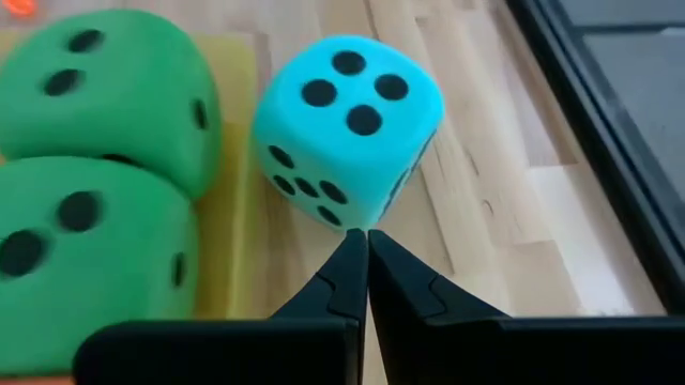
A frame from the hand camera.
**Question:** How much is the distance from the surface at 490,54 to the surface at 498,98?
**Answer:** Approximately 53 millimeters

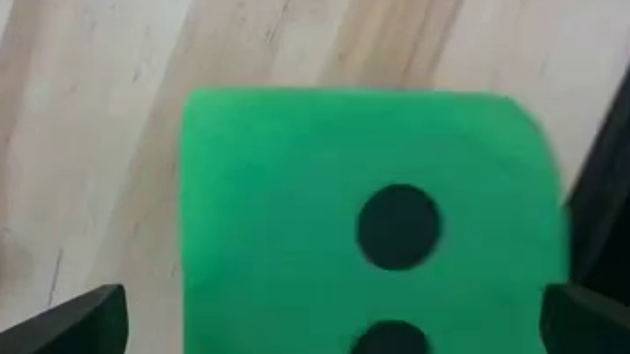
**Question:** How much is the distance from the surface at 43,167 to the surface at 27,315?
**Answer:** Approximately 48 millimeters

